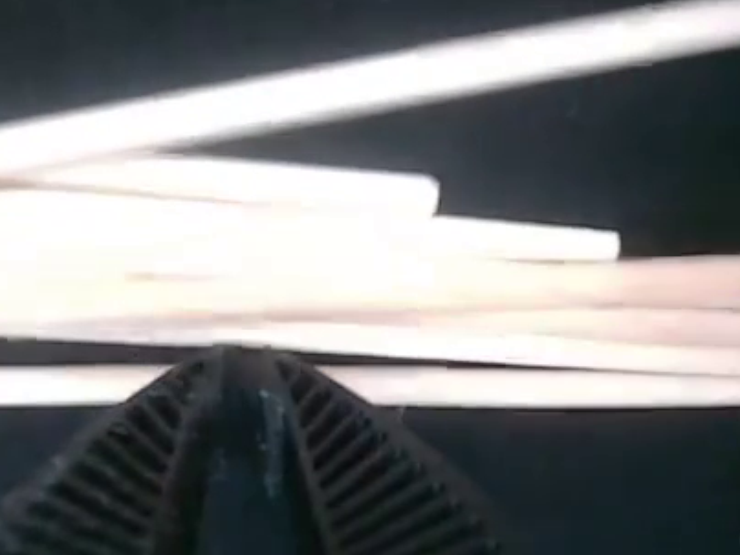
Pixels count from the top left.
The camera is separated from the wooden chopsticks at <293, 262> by 121 millimeters.
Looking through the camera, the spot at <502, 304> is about 128 millimeters away.
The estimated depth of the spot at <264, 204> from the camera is 118 millimeters.
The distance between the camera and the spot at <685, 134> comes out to 120 millimeters.
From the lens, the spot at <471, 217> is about 122 millimeters away.
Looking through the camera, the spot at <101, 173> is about 114 millimeters away.
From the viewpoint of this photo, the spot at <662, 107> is 117 millimeters away.
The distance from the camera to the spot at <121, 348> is 127 millimeters.
